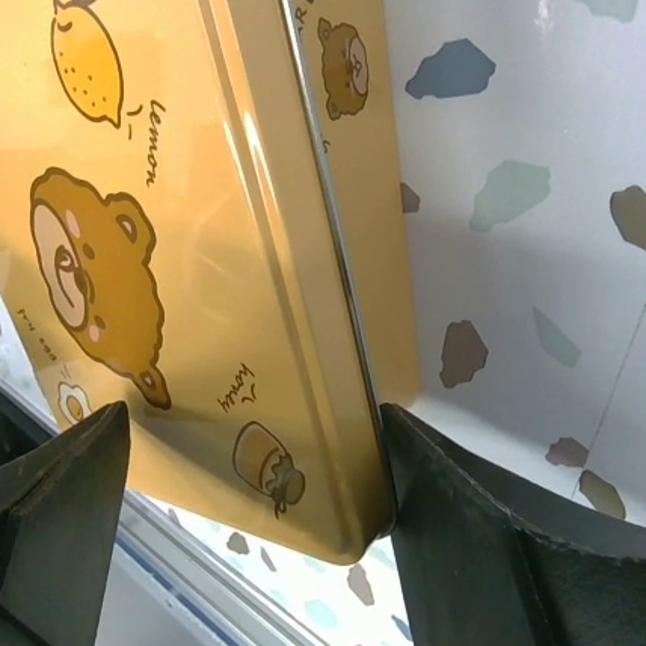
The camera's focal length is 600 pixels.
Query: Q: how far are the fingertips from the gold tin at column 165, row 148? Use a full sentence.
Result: From the fingertips, the distance to the gold tin at column 165, row 148 comes to 73 mm.
